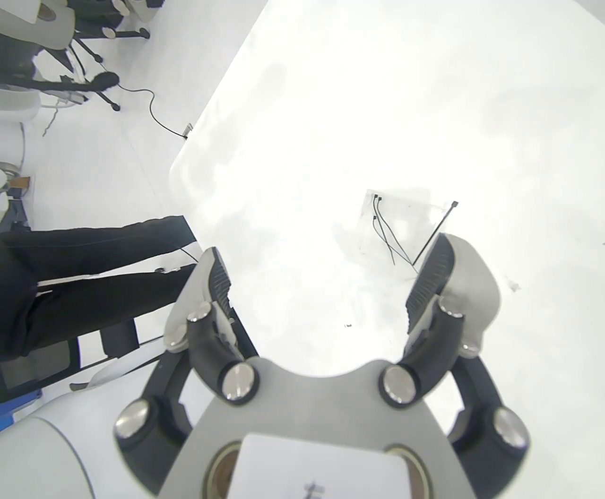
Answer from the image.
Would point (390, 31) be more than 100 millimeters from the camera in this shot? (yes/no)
Yes
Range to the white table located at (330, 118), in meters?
It's roughly 0.297 meters from the lens.
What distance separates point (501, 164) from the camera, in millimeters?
Depth: 221 millimeters.
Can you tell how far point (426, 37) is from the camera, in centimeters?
Close to 23.9 centimeters.
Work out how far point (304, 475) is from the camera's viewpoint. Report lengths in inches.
I'd estimate 1.7 inches.
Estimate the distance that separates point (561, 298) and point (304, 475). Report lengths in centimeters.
Just about 29.8 centimeters.
